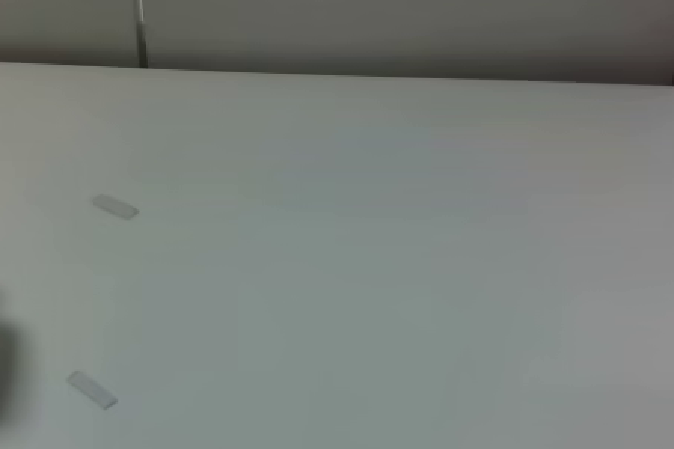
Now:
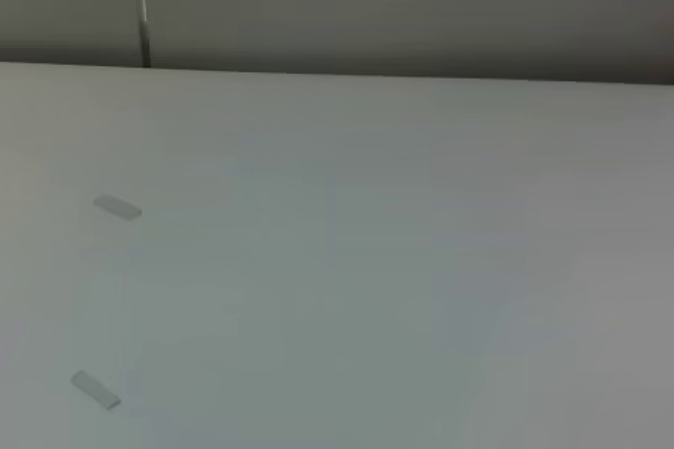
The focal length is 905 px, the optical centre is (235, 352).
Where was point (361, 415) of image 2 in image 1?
[357, 413]
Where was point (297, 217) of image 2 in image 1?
[294, 216]
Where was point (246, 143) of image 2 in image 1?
[243, 143]
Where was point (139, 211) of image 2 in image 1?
[136, 210]
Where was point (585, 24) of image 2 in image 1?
[582, 24]
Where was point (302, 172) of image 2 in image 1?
[299, 171]
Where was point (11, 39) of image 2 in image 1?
[8, 39]
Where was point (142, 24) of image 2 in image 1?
[139, 24]
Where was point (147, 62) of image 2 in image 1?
[143, 62]
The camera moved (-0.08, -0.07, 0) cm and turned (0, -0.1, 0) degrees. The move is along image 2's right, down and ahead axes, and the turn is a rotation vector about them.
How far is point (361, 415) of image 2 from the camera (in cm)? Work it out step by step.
In image 1: (357, 413)
Lens distortion: small
Corrected for the turn = (357, 413) rotated by (0, 0.1, 0) degrees = (359, 413)
Parallax in x = 359 - 361 = -2 px, too small to triangulate
Depth ≈ 41.1 cm
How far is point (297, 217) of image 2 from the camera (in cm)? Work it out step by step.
In image 1: (294, 216)
Lens distortion: small
Corrected for the turn = (294, 216) rotated by (0, 0.1, 0) degrees = (296, 216)
Parallax in x = 296 - 297 = -1 px, too small to triangulate
Depth ≈ 53.2 cm
